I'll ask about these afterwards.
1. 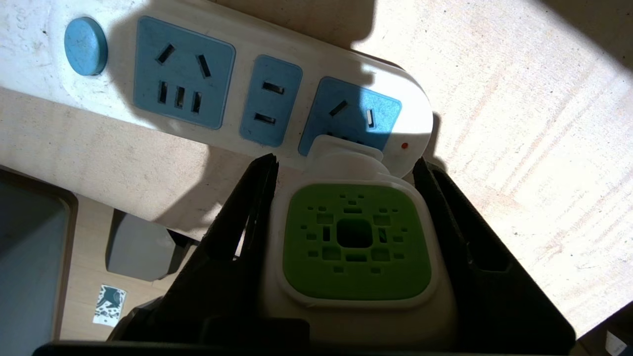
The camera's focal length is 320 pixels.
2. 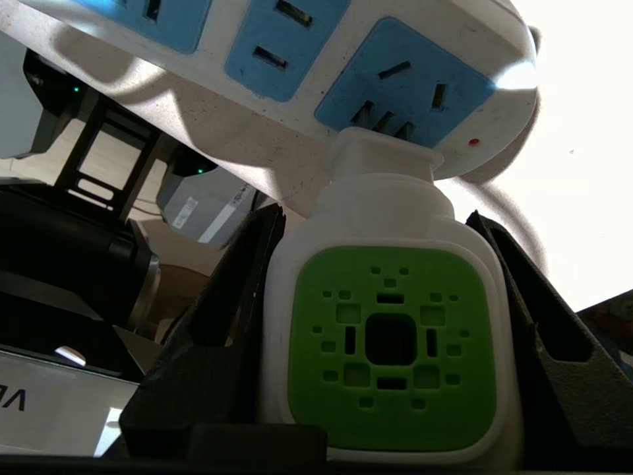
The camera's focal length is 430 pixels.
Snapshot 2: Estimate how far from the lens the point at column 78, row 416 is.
30.2 cm or so.
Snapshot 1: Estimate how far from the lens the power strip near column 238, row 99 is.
It's about 14.3 cm away.
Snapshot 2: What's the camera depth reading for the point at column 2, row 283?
It's roughly 33.8 cm from the lens.
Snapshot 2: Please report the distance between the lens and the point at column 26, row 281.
35.9 cm from the camera.
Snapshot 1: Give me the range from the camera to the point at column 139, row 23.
About 13.3 cm.
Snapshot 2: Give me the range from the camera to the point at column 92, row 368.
Roughly 31.7 cm from the viewpoint.
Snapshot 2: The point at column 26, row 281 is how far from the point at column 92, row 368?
roughly 10.3 cm
